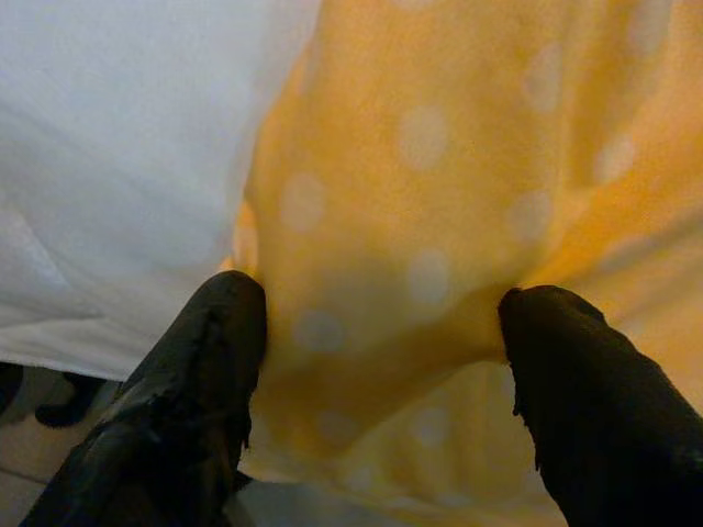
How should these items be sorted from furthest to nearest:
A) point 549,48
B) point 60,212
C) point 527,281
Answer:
point 60,212 > point 527,281 > point 549,48

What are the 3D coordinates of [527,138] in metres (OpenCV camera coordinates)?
(0.031, -0.022, 0.079)

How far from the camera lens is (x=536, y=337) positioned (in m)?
0.083

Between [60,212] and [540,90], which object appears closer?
[540,90]

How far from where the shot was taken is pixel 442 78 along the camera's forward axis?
7.5 cm

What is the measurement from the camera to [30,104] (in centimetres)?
10.7

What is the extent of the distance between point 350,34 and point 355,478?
107 millimetres

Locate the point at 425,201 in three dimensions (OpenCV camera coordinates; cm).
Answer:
(1.3, -1.1, 8.2)

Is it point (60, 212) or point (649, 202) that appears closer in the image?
point (649, 202)

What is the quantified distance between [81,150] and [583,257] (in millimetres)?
121

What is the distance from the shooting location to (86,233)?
0.392 feet

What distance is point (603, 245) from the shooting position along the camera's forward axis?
0.096 metres

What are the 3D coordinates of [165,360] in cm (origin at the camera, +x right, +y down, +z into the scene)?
(-2.8, 1.5, 6.5)

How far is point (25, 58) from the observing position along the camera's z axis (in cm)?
10.4

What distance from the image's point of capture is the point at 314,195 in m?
0.086

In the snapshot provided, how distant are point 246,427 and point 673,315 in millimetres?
100

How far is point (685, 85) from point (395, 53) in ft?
0.177

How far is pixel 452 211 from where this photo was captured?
0.083 m

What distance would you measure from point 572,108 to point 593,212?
0.92 inches

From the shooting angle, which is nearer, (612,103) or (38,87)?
(612,103)

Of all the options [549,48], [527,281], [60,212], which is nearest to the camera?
[549,48]

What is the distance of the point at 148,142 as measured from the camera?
0.355 feet

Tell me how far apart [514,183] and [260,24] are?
62 mm
